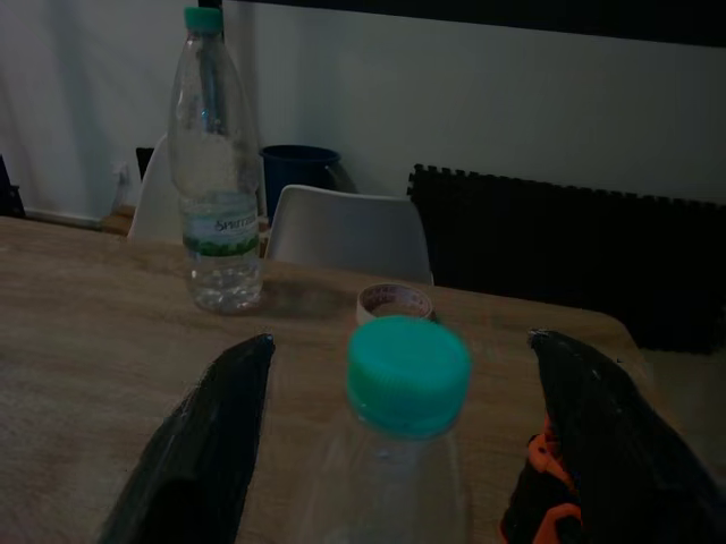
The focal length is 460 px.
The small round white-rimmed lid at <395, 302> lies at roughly 21.3 inches from the camera.
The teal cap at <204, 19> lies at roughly 14.5 inches from the camera.
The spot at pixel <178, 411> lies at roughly 3.1 inches from the camera.
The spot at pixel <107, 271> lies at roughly 21.5 inches from the camera.
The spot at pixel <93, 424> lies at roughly 13.3 inches from the camera.
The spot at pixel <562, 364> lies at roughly 3.7 inches from the camera.
